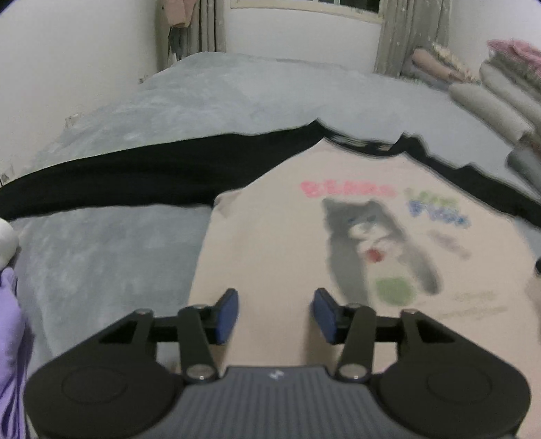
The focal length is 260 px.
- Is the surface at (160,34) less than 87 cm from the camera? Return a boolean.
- False
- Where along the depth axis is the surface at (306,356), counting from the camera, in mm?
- 132 mm
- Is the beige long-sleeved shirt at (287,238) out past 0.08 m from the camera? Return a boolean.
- True
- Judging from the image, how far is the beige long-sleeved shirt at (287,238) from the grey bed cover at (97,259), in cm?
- 15.8 cm
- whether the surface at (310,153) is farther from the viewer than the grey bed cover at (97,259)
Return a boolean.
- True
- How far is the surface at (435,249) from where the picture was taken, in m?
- 0.200 m
